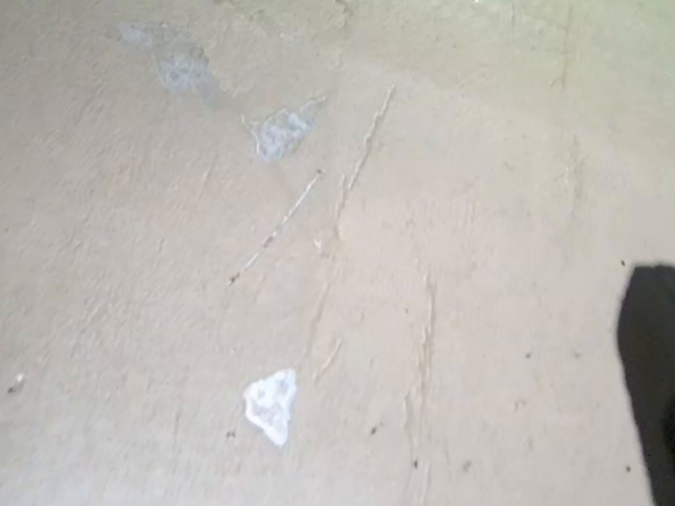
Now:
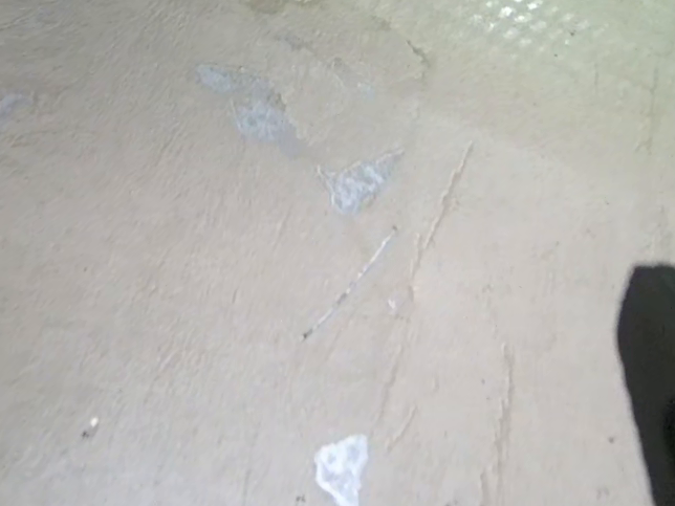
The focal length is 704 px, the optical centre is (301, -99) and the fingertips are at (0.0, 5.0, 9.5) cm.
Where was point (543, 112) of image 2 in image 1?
[462, 54]
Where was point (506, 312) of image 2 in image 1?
[429, 244]
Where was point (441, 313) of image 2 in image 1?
[366, 249]
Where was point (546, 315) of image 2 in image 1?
[466, 245]
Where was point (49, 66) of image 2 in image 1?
out of view
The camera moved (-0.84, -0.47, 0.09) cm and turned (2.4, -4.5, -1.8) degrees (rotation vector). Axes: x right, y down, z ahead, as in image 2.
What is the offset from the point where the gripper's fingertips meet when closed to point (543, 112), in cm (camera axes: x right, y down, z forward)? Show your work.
Match in image 1: (462, 54)
Lens distortion: small
Corrected for the turn = (462, 54) rotated by (-2.4, 4.5, 1.8) degrees = (518, 95)
Disparity in x = 518 - 543 = -25 px
Pixels from centre = 518 - 301 = 217 px
Depth = (focal length × move right - pixels from centre × move ahead) / disparity = (704 × (-0.84) - 217 × 0.09) / (-25) = (-591.36 - 19.53) / (-25) = -610.89 / (-25) = 24.4 cm
Right of the camera ≈ 8.4 cm
Down from the camera ≈ 6.9 cm
From the fingertips = (right, down, depth) - fingertips = (8.4, 6.9, 24.4) - (0.0, 5.0, 9.5) = (8.4, 1.9, 14.9) cm
Is that point where the fingertips would close? no
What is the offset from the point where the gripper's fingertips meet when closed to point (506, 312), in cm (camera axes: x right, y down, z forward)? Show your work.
Match in image 1: (429, 244)
Lens distortion: small
Corrected for the turn = (429, 244) rotated by (-2.4, 4.5, 1.8) degrees = (479, 293)
Disparity in x = 479 - 506 = -27 px
Pixels from centre = 479 - 301 = 178 px
Depth = (focal length × move right - pixels from centre × move ahead) / disparity = (704 × (-0.84) - 178 × 0.09) / (-27) = (-591.36 - 16.02) / (-27) = -607.38 / (-27) = 22.5 cm
Right of the camera ≈ 6.6 cm
Down from the camera ≈ 12.3 cm
From the fingertips = (right, down, depth) - fingertips = (6.6, 12.3, 22.5) - (0.0, 5.0, 9.5) = (6.6, 7.3, 13.0) cm
Is that point where the fingertips would close? no
